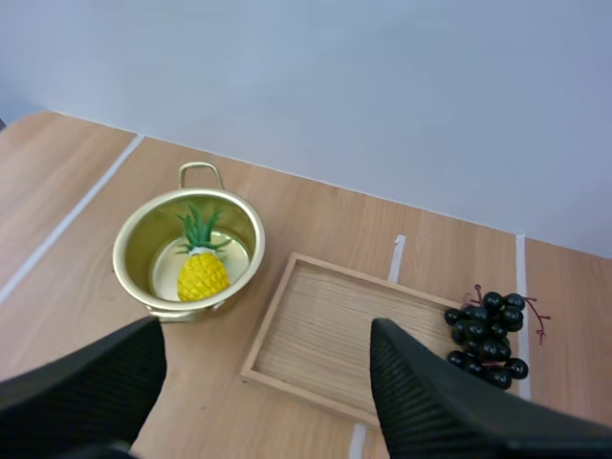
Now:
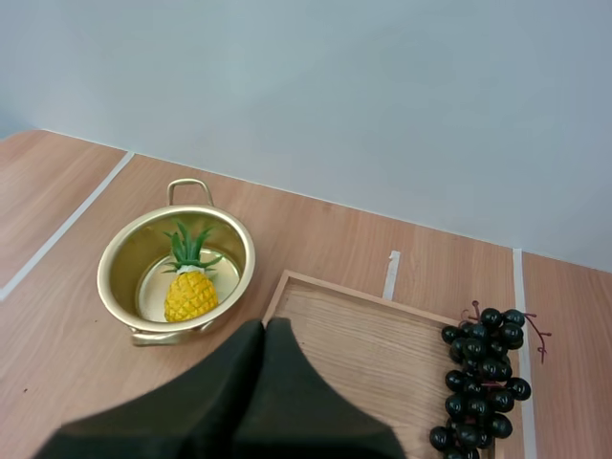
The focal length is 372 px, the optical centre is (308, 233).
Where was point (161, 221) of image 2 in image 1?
[173, 203]
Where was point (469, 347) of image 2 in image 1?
[471, 329]
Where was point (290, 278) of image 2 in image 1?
[298, 261]
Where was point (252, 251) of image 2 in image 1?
[262, 234]
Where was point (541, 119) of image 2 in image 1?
[549, 107]
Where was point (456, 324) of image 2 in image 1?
[459, 307]
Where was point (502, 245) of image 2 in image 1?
[505, 231]
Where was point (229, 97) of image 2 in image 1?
[239, 81]
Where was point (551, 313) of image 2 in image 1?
[551, 297]
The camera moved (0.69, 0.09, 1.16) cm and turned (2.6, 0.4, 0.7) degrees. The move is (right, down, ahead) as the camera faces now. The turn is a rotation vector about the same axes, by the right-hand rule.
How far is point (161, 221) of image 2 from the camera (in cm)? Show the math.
In image 1: (173, 203)
Lens distortion: small
Without the rotation = (173, 203) rotated by (-2.6, -0.4, -0.7) degrees = (170, 222)
Disparity in x = 170 - 161 = 9 px, too small to triangulate
Depth ~ 43.9 cm
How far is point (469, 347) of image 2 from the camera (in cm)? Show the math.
In image 1: (471, 329)
Lens distortion: small
Without the rotation = (471, 329) rotated by (-2.6, -0.4, -0.7) degrees = (471, 345)
Disparity in x = 471 - 469 = 2 px, too small to triangulate
Depth ~ 35.6 cm
